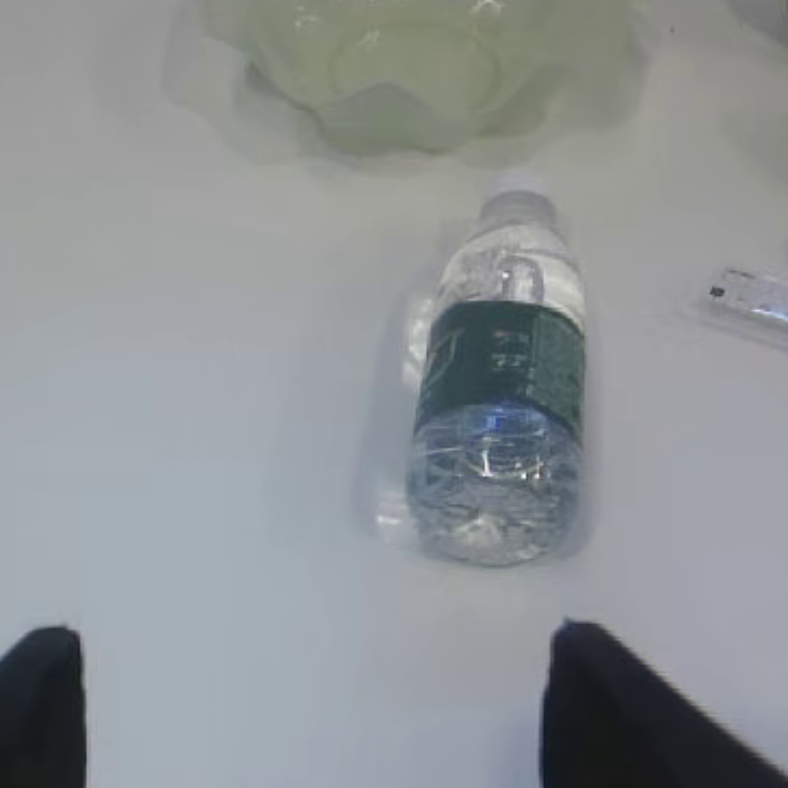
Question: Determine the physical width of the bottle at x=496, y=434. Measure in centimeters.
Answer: 5.7 centimeters

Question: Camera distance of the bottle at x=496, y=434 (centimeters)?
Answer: About 35.5 centimeters from the camera.

